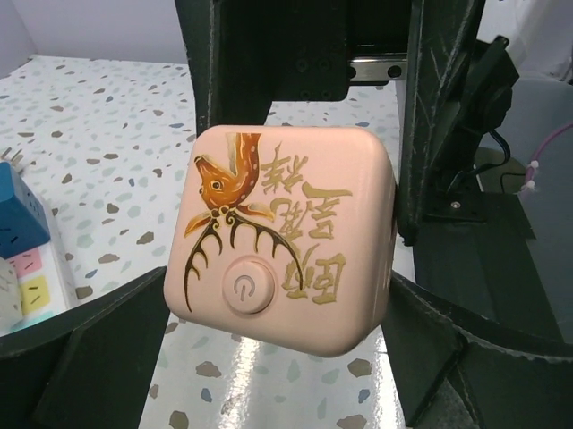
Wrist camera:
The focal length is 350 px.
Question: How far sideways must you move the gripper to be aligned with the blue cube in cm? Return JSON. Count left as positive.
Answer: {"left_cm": 22.8}

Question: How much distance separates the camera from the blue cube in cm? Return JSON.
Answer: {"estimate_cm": 30.5}

